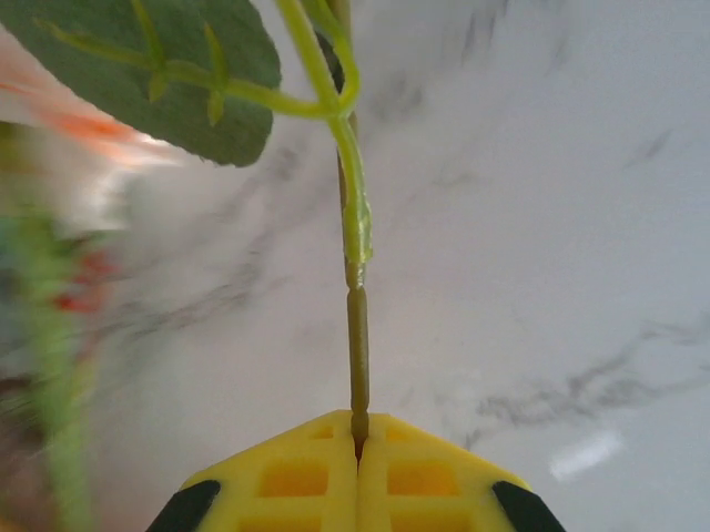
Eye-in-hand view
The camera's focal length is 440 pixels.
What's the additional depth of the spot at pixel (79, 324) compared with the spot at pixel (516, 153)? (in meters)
0.025
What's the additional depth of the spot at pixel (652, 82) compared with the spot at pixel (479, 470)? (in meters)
0.050
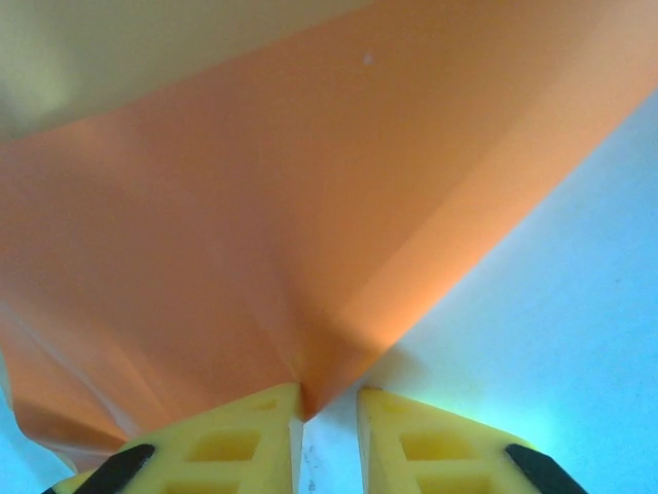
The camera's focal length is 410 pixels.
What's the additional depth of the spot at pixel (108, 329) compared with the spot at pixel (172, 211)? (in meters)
0.047
